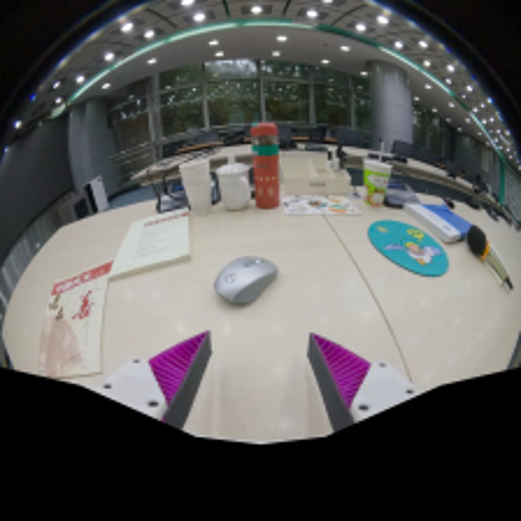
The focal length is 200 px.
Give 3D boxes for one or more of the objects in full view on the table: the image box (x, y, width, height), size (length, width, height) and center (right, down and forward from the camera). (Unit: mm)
- silver computer mouse: [214, 256, 63, 49], [85, 51, 35], [-19, 29, 283] mm

